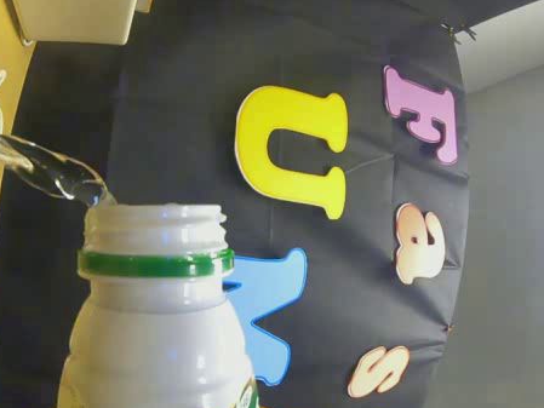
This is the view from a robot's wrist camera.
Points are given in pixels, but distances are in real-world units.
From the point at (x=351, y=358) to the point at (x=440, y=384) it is 49.8 cm.
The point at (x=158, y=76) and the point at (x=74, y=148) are 25.8 cm apart.
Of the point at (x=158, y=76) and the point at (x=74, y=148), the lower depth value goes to the point at (x=74, y=148).
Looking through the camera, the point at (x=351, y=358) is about 92.5 cm away.
